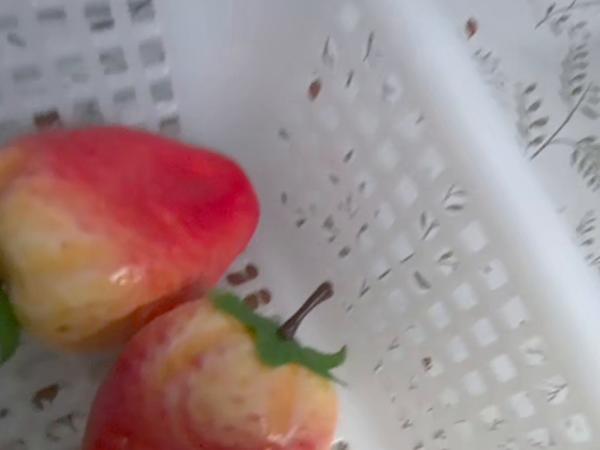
the surface at <158, 167> observed depth: 19.2 cm
the surface at <104, 274> z distance from camera: 17.5 cm
more remote of the surface at <476, 164> and the surface at <531, 99>: The surface at <531, 99>
less depth (the surface at <166, 303> vs the surface at <378, 76>): The surface at <378, 76>
